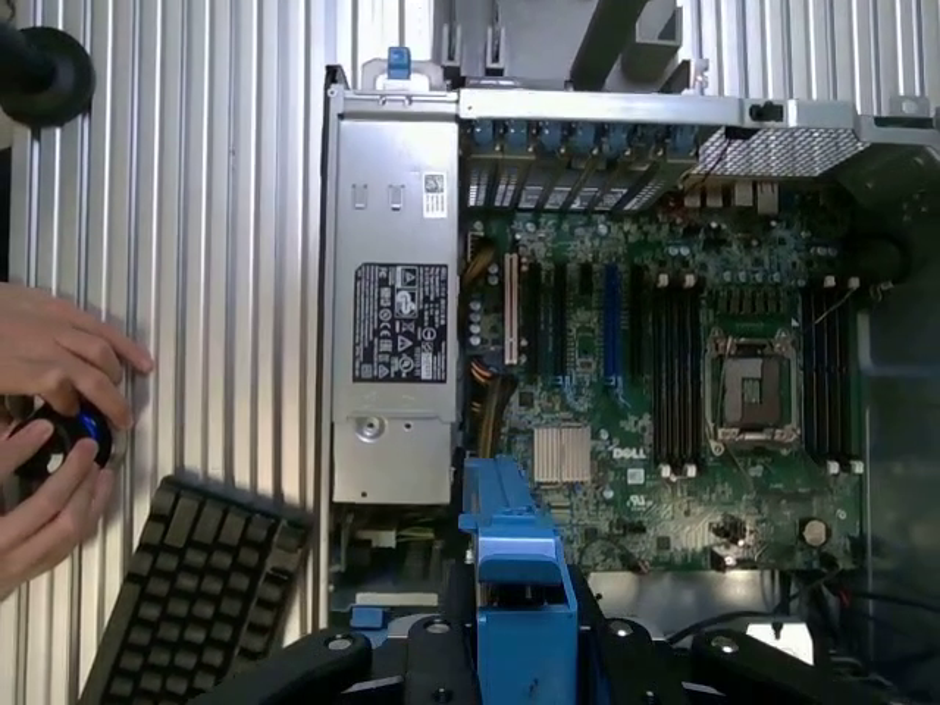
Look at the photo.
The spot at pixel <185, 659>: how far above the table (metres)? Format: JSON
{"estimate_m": 0.030}
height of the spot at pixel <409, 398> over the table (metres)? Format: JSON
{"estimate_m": 0.162}
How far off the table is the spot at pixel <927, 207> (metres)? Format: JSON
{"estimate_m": 0.088}
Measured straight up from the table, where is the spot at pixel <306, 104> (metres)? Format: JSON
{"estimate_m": 0.000}
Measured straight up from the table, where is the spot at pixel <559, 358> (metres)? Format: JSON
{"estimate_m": 0.024}
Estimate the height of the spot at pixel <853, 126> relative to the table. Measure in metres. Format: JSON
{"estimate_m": 0.162}
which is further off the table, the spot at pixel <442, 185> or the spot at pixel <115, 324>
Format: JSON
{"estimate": "spot at pixel <442, 185>"}
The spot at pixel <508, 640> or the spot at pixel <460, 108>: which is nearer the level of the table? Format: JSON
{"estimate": "spot at pixel <460, 108>"}
